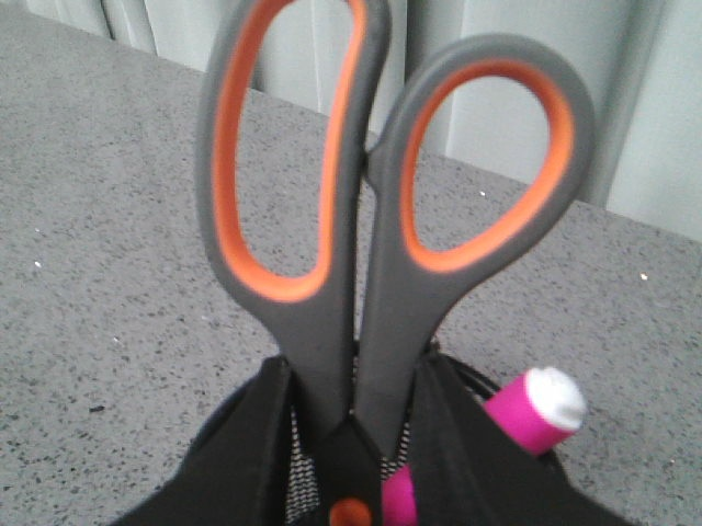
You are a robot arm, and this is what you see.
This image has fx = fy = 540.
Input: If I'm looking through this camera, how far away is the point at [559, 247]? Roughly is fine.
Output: 33 cm from the camera.
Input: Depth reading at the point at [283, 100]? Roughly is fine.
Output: Approximately 49 cm.
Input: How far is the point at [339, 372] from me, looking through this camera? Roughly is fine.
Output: I'd say 11 cm.
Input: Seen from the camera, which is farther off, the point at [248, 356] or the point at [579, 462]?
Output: The point at [248, 356] is further.
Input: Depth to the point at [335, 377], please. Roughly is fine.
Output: 11 cm.
